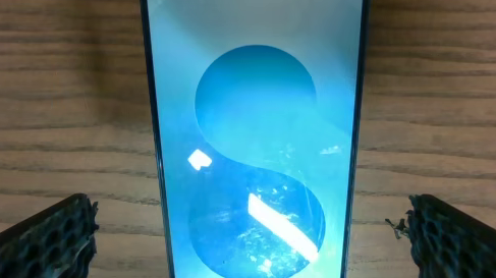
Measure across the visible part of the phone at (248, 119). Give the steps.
True size ≈ 7.4 cm
Opposite edges: (153, 119), (357, 119)
Size in pixels = 357 - 153 = 204 px
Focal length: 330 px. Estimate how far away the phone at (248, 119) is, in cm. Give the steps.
Distance from the camera = focal length · true size / size in pixels = 330 · 7.4 / 204 = 12.0 cm
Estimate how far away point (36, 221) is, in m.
0.076
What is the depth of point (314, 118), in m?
0.119
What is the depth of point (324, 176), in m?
0.126
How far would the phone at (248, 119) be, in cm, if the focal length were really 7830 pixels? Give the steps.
Distance from the camera = focal length · true size / size in pixels = 7830 · 7.4 / 204 = 284.0 cm
